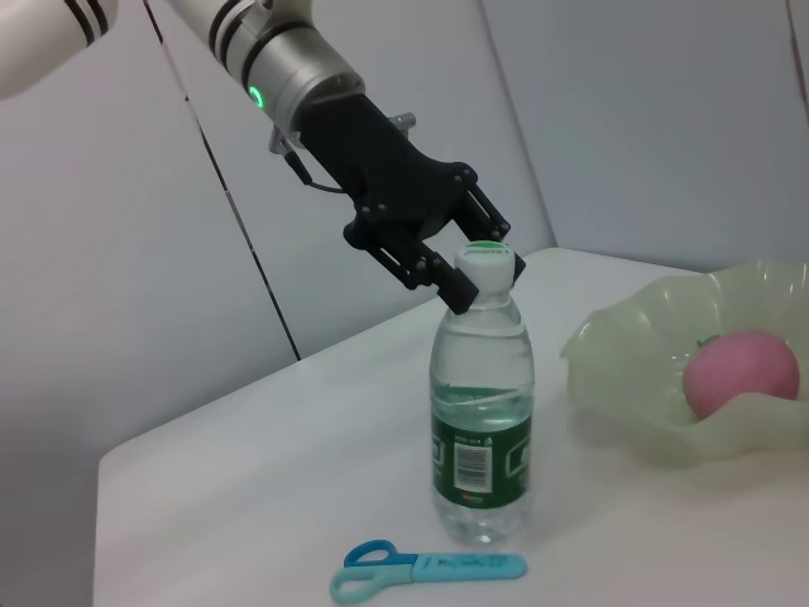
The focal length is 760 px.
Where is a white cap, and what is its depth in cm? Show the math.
Location: (487, 262)
Endpoints: (456, 267), (515, 267)
Apparent size = 515 - 456 = 59 px
Physical size ≈ 3.1 cm
Depth = focal length × physical size / apparent size = 760 × 3.1 / 59 = 39.9 cm
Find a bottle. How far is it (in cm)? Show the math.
Location: (482, 366)
Endpoints: (431, 393), (532, 393)
Apparent size = 532 - 431 = 101 px
Physical size ≈ 5.6 cm
Depth = focal length × physical size / apparent size = 760 × 5.6 / 101 = 42.1 cm
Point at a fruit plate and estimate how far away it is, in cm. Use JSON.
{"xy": [630, 350], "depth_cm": 57.1}
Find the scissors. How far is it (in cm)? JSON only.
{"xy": [400, 568], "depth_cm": 46.1}
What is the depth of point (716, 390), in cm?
46.4
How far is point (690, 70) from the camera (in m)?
0.659
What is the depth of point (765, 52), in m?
0.584
